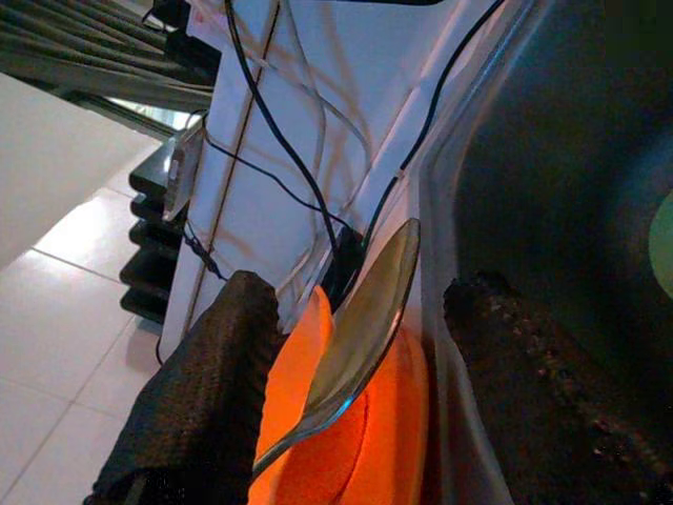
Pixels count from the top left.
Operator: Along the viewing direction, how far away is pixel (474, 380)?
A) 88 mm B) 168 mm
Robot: A)
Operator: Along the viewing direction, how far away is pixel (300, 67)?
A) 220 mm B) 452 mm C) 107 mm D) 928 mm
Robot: B)
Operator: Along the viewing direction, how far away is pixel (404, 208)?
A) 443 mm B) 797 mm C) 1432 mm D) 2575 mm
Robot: A)
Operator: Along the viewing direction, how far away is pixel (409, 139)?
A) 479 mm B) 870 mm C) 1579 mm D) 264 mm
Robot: A)
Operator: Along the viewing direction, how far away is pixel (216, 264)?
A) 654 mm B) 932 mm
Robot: A)
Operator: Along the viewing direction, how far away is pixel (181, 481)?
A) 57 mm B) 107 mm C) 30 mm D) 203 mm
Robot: A)
